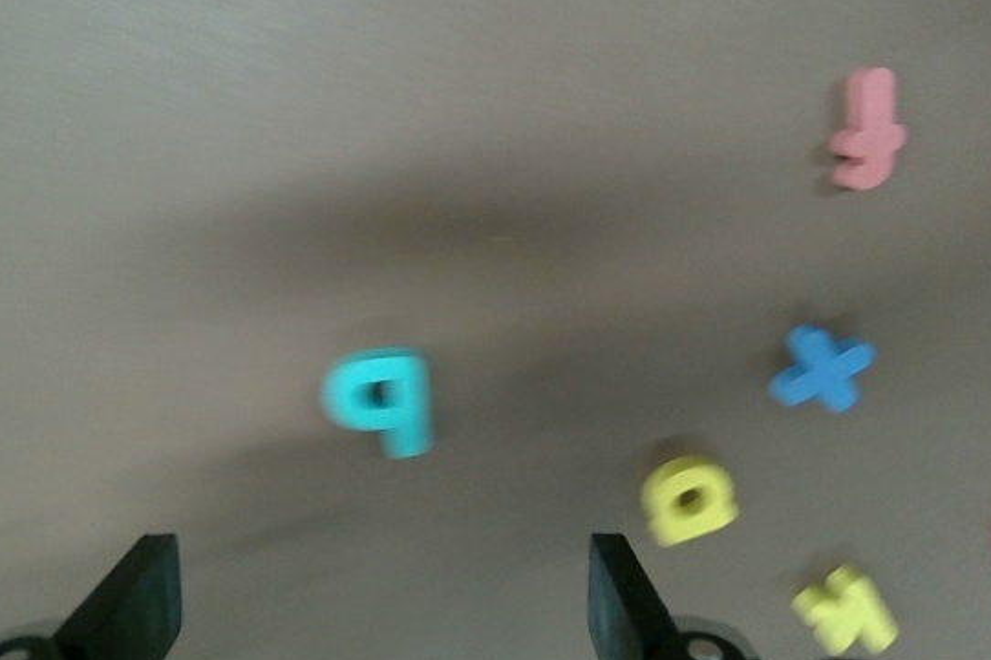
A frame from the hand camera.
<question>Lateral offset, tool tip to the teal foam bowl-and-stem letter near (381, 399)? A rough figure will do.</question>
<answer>left by 4 millimeters</answer>
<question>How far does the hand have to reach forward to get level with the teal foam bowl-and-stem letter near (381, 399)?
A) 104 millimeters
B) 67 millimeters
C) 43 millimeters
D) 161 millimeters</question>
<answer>C)</answer>
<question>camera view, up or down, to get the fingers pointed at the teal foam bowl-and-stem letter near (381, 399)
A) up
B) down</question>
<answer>A)</answer>
